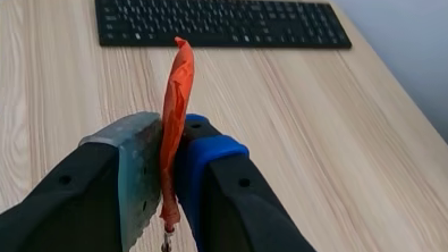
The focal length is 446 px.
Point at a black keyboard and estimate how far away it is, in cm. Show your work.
Location: (221, 22)
Edge pixels: (96, 19), (339, 22)
Apparent span = √((339 - 96)² + (22 - 19)²) = 243 px
Real span ≈ 40.5 cm
Distance = focal length · real span / apparent span = 446 · 40.5 / 243 = 74.3 cm
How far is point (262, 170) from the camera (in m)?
0.54
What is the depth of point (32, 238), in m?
0.07
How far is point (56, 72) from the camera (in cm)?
57.6
